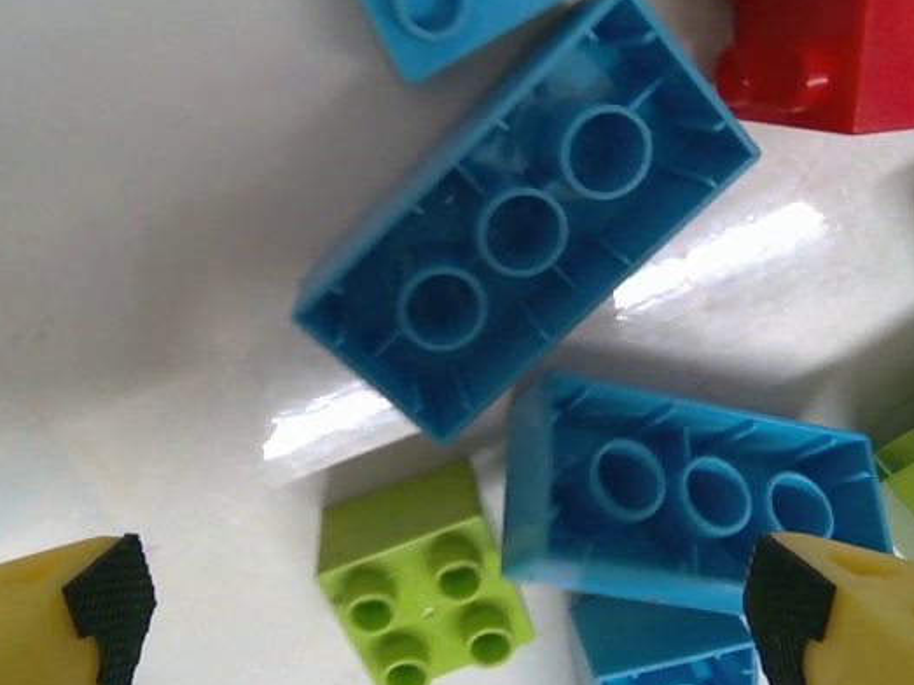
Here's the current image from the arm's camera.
- Measured perpendicular to the gripper's pointing axis, is the blue brick at (x=643, y=497) at most 1.9 centimeters away? (Y/N)
- N
- In the camera's frame, what displacement brings the blue lego at (x=603, y=144) to where the blue brick at (x=643, y=497) is? Give left/right, up/down and forward/back.
- right by 0.9 centimeters, down by 5.4 centimeters, forward by 1.1 centimeters
